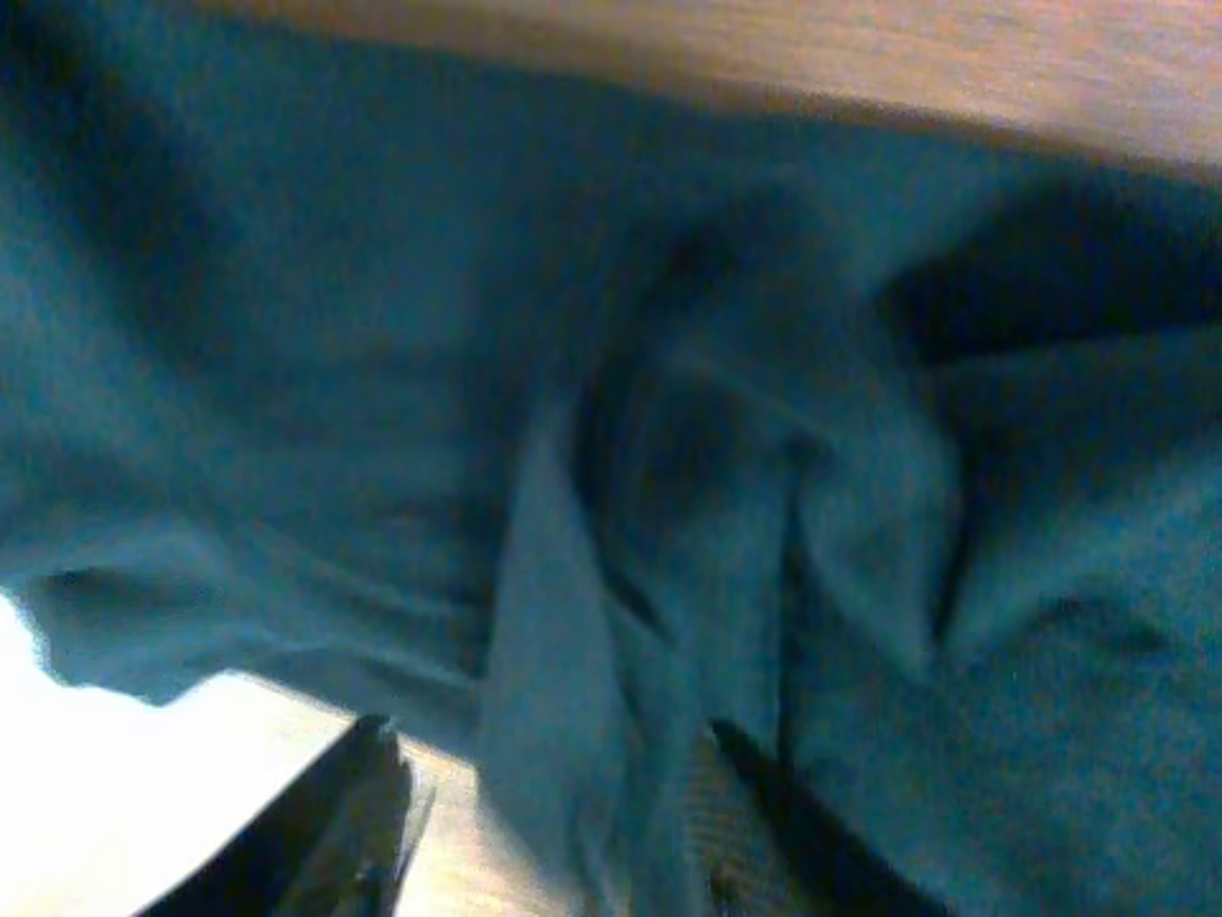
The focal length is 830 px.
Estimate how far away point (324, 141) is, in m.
0.156
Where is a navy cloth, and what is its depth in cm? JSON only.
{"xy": [558, 411], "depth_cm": 15.6}
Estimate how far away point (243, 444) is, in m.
0.169
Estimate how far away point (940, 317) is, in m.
0.134
